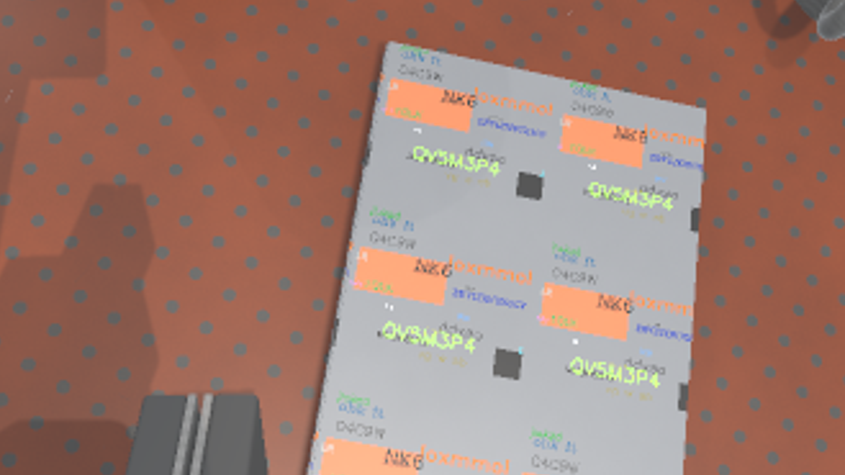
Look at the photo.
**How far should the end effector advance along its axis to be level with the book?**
~16.1 cm.

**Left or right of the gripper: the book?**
Right.

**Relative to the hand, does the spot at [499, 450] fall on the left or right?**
Right.

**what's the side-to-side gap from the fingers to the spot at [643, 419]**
Right: 11.0 cm.

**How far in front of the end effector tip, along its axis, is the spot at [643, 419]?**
~14.1 cm.

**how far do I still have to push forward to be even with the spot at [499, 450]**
~12.8 cm.

